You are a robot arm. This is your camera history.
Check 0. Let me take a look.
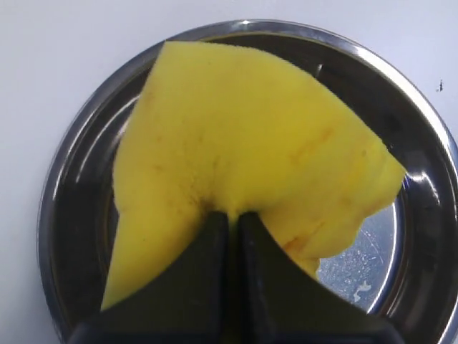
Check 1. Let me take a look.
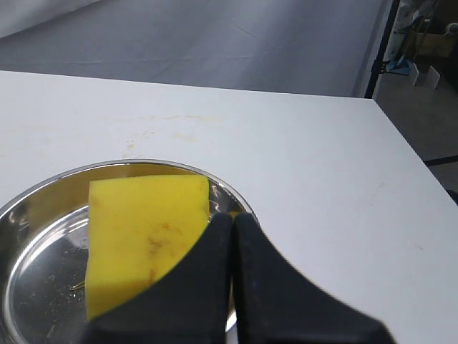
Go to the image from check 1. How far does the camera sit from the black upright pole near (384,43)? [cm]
106.4 centimeters.
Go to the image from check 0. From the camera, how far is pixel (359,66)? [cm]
19.6 centimeters.
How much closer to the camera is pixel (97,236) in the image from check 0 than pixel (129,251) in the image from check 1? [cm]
4.0 centimeters.
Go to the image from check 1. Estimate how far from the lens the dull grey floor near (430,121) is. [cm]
244.1 centimeters.
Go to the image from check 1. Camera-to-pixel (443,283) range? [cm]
33.5 centimeters.
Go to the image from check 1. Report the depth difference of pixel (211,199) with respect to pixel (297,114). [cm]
-24.6 centimeters.
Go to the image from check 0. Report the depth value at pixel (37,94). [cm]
23.9 centimeters.
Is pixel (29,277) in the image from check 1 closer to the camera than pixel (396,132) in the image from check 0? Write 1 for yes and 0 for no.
0
